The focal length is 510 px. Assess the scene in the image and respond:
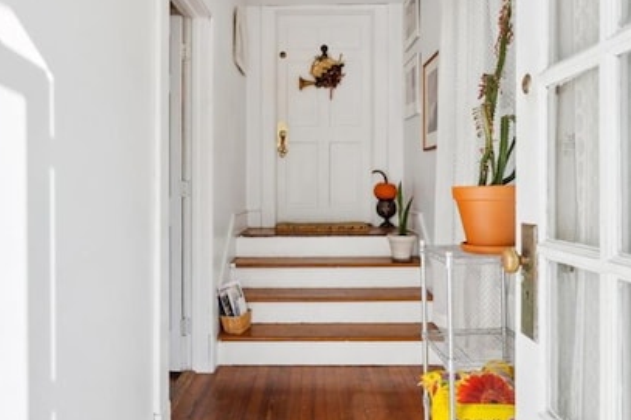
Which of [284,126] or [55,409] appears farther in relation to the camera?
[284,126]

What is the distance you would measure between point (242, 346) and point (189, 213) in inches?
32.2

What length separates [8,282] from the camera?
3.23 ft

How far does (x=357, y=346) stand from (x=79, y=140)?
2057 mm

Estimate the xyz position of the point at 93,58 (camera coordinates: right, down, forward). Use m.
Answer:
(-0.59, -0.41, 1.35)

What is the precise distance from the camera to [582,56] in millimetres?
749

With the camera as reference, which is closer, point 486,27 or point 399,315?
point 486,27

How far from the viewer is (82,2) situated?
50.2 inches

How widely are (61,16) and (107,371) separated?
0.94 meters

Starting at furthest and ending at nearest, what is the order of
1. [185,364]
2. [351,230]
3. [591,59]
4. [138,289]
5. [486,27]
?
[351,230]
[185,364]
[486,27]
[138,289]
[591,59]

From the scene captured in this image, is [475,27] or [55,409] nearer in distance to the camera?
[55,409]

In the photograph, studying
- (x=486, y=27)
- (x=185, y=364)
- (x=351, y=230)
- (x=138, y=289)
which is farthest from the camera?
(x=351, y=230)

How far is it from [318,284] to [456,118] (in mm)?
1514

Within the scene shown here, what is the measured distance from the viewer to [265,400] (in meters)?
2.48

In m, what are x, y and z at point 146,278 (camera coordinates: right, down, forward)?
(-0.59, 0.24, 1.78)

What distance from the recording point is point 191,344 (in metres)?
2.83

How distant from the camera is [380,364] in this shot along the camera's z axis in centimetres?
291

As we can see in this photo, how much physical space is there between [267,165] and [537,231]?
3790mm

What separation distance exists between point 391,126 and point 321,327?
7.06ft

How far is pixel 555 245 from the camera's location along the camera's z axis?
0.84 m

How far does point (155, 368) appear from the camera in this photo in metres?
1.85

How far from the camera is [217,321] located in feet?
9.76

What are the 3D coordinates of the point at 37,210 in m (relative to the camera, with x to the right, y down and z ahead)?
(-0.59, 0.00, 1.08)
